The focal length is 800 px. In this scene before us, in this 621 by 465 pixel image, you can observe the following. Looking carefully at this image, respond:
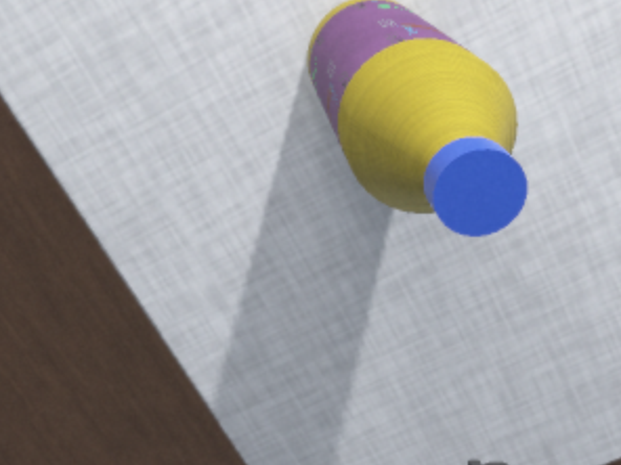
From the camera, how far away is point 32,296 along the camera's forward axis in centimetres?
143.8

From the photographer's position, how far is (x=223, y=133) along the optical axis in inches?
18.23

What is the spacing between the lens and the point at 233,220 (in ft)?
1.596

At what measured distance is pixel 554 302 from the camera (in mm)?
533

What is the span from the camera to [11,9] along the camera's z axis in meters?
0.421

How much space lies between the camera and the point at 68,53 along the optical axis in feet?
1.424

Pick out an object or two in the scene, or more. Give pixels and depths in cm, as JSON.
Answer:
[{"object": "bottle", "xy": [418, 116], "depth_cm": 28.7}]

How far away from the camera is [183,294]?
19.82 inches
